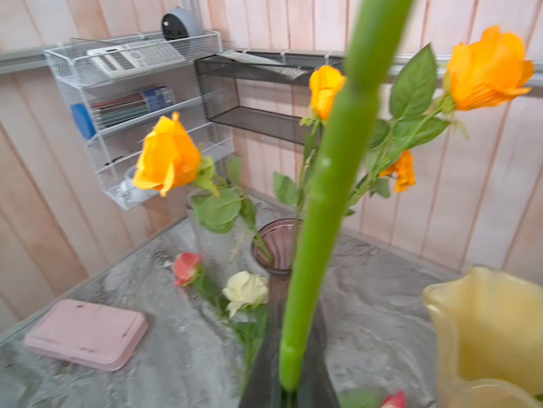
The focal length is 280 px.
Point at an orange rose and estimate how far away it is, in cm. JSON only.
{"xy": [489, 73], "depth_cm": 23.3}
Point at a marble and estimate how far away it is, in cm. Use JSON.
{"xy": [17, 394], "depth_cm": 46.4}
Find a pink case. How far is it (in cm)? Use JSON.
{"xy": [88, 334], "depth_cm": 51.0}
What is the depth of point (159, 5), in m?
0.664
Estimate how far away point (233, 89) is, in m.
0.798
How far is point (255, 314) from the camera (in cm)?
52.9
